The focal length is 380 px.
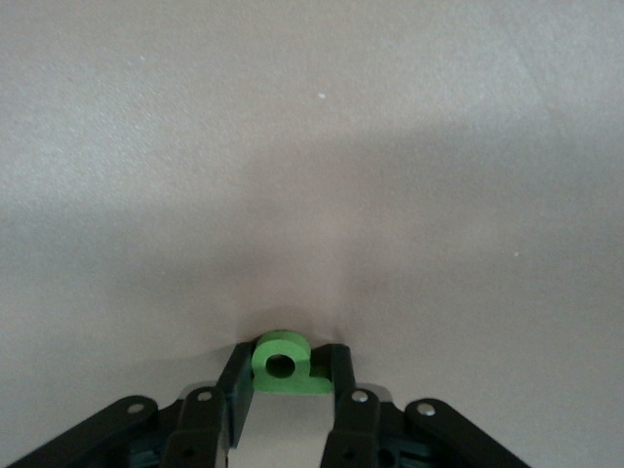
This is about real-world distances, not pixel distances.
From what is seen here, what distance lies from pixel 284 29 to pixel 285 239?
0.07 meters

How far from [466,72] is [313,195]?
0.07 m

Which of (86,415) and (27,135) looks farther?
(86,415)

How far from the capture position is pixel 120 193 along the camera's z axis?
0.14 metres

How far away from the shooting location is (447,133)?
0.14 metres

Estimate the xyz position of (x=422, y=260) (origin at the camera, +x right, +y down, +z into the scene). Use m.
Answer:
(0.042, 0.009, 0.149)

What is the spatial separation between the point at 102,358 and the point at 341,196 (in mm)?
118

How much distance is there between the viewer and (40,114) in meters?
0.14

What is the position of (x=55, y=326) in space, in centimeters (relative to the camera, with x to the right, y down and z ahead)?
(-10.5, 3.6, 15.2)

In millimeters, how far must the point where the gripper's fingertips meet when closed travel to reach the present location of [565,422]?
123

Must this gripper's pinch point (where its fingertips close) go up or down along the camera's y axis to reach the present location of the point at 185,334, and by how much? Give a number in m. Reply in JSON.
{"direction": "up", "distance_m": 0.023}

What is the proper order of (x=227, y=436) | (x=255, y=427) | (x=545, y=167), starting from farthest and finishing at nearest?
(x=255, y=427) → (x=545, y=167) → (x=227, y=436)

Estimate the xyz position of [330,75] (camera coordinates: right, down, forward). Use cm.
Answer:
(0.5, -5.8, 13.4)

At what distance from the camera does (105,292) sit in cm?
14.9

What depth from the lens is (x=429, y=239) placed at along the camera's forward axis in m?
0.15

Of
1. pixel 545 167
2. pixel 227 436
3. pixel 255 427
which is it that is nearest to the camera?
pixel 227 436

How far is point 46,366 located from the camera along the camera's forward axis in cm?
15.5

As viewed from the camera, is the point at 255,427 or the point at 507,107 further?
the point at 255,427

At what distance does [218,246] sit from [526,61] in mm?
131

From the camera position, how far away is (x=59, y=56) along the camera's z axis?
0.429ft

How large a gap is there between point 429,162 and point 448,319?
2.52 inches

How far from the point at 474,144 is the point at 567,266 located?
0.06 m

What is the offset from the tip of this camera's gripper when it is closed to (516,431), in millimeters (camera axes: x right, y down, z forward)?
(99, 23, 2)

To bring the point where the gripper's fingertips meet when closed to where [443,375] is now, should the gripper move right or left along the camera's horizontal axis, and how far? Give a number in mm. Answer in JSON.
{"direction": "right", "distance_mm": 65}

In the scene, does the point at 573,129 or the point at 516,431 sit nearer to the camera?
the point at 573,129

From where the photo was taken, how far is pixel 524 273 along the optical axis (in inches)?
5.92

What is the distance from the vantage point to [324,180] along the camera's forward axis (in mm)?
141
